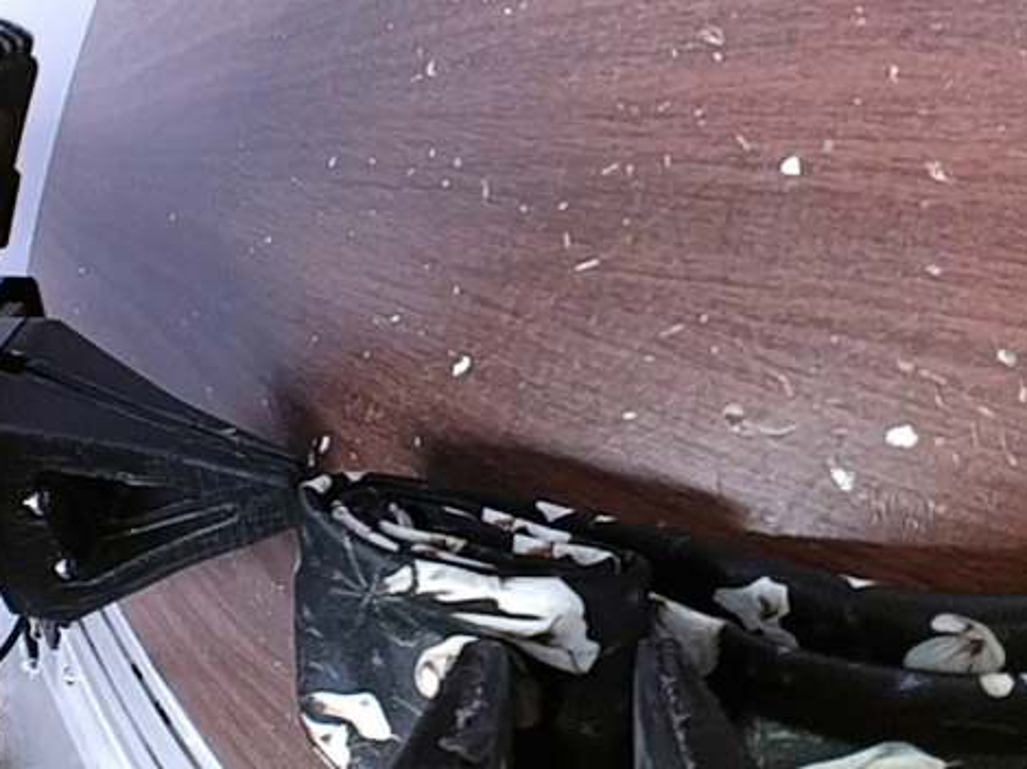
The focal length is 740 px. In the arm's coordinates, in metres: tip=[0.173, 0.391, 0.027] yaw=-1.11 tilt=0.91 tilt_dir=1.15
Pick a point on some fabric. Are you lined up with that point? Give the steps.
Fabric: at (868, 693)
Going straight down, the gripper lands at: (572, 674)
Offset right in the picture ≈ 0.039 m
Offset up in the picture ≈ 0.000 m
Picture right, in the arm's axes = (cos(yaw), sin(yaw)) = (cos(-1.11), sin(-1.11)) = (0.445, -0.896)
Picture up, in the arm's axes = (-sin(yaw), cos(yaw)) = (0.896, 0.445)
Move = offset right × picture right + offset up × picture up = 0.039 × (0.445, -0.896) + 0.000 × (0.896, 0.445) = (0.017, -0.035) m
New position = tip + move = (0.173, 0.391) + (0.017, -0.035) = (0.190, 0.356) m
Distance to move = √(0.017² + (-0.035)²) = 0.039 m
Lined up (within 0.02 m)? 0.039 ≥ 0.02, so no
